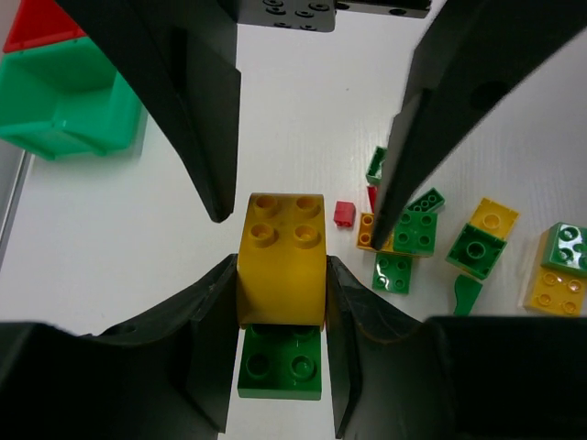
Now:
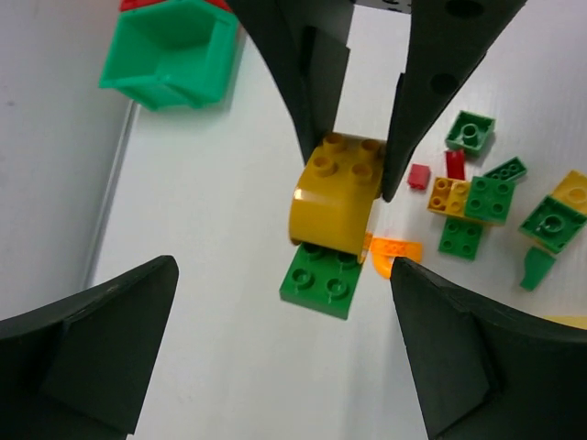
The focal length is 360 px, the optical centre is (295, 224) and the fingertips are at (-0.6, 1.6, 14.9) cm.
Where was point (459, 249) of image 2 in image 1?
[392, 285]
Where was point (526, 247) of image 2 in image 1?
[454, 275]
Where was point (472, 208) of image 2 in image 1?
[401, 242]
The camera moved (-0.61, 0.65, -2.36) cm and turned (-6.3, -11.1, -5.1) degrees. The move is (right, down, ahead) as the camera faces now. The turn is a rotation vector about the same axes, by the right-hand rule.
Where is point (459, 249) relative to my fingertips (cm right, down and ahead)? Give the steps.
In image 1: (392, 285)
Lens distortion: small, but there's too little parallax to triangulate reliably
Depth ≈ 31.6 cm
Right of the camera = (x - centre x) × depth / focal length = (459 - 295) × 31.6 / 360 = 14.4 cm
Down from the camera = (y - centre y) × depth / focal length = (249 - 224) × 31.6 / 360 = 2.2 cm
From the fingertips = (right, down, depth) - fingertips = (14.4, 2.2, 31.6) - (-0.6, 1.6, 14.9) = (15.0, 0.6, 16.7) cm
Between the fingers? no
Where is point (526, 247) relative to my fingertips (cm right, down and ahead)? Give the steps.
In image 1: (454, 275)
Lens distortion: small, but there's too little parallax to triangulate reliably
Depth ≈ 30.0 cm
Right of the camera ≈ 19.5 cm
Down from the camera ≈ 1.9 cm
From the fingertips = (right, down, depth) - fingertips = (19.5, 1.9, 30.0) - (-0.6, 1.6, 14.9) = (20.1, 0.3, 15.1) cm
Between the fingers? no
